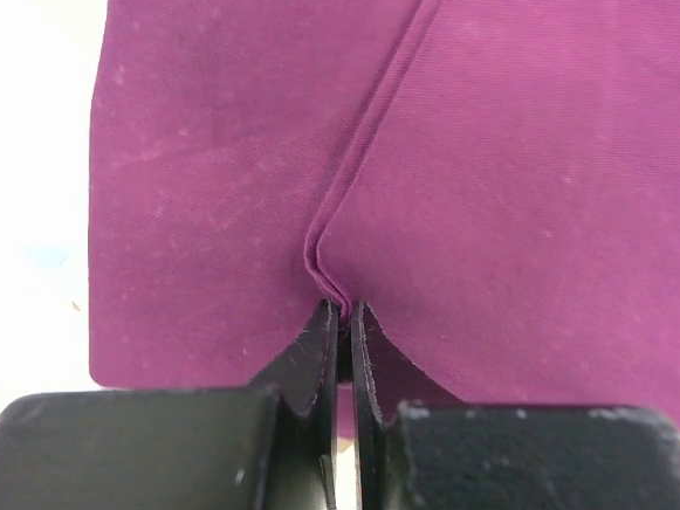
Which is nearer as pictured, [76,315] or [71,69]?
[71,69]

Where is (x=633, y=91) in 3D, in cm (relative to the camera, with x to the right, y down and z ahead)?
(8.3, -4.6, 12.6)

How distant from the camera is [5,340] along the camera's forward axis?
18.3 cm

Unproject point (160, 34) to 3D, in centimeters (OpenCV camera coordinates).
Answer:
(-5.0, -6.1, 12.8)

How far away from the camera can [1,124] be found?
0.16 metres

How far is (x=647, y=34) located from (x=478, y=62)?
0.04 metres

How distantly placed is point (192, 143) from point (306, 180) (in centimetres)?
3.6

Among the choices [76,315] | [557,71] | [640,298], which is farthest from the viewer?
[76,315]

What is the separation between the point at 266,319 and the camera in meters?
0.16

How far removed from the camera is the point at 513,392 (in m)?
0.16

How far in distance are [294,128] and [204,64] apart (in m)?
0.03

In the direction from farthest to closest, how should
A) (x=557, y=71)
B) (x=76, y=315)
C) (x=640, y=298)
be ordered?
(x=76, y=315)
(x=640, y=298)
(x=557, y=71)

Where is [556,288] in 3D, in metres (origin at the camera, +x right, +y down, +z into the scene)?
(0.070, 0.011, 0.146)

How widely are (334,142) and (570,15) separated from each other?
72 mm

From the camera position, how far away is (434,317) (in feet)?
0.50

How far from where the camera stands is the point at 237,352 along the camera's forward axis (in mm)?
161

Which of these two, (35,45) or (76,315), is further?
(76,315)

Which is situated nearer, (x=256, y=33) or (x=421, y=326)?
(x=256, y=33)

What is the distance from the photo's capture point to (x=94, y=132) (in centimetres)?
13.8

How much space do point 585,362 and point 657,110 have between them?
8.2 centimetres

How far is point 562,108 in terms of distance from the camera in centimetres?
12.8

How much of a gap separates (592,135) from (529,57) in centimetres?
2.9

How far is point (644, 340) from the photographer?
0.494 feet
